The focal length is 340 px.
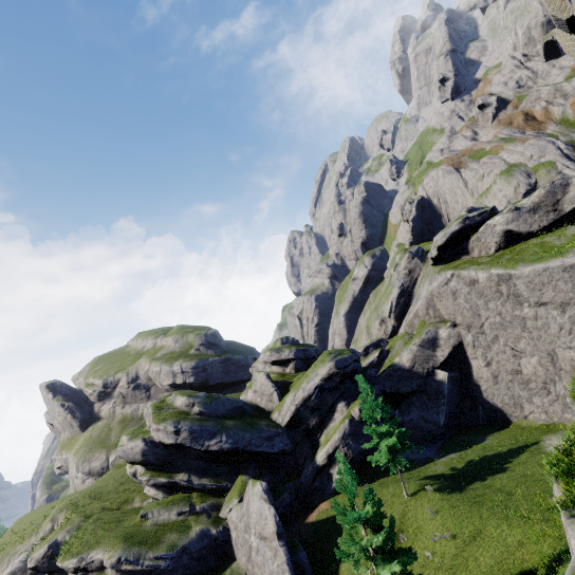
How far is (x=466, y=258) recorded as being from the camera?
137ft

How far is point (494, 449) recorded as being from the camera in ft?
107

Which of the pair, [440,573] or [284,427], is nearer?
[440,573]

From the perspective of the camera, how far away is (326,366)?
37.7 m

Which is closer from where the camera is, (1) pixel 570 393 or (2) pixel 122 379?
(1) pixel 570 393

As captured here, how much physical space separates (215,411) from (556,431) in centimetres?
3423

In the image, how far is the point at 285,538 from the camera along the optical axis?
30259 mm

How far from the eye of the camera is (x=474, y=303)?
37.4 m

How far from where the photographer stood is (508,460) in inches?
1174

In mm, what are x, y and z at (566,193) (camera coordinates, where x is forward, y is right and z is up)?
(36828, 31838, 10717)

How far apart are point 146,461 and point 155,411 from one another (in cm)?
489

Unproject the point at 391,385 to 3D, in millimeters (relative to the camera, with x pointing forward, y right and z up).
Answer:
(40997, 12660, -11729)

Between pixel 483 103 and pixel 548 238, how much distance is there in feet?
172

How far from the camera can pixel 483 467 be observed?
99.0ft

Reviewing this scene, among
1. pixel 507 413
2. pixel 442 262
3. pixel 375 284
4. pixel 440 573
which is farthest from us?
pixel 375 284

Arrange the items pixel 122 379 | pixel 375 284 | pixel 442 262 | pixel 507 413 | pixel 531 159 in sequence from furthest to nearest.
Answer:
pixel 375 284 → pixel 122 379 → pixel 531 159 → pixel 442 262 → pixel 507 413

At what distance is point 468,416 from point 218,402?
2999 cm

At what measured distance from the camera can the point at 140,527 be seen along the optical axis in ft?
109

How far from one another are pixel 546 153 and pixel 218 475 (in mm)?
64724

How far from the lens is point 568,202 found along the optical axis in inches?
1441

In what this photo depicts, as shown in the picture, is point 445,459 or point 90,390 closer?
point 445,459

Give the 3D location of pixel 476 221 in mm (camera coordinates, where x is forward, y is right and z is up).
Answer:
(40928, 23617, 8306)

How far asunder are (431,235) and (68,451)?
76.4 meters
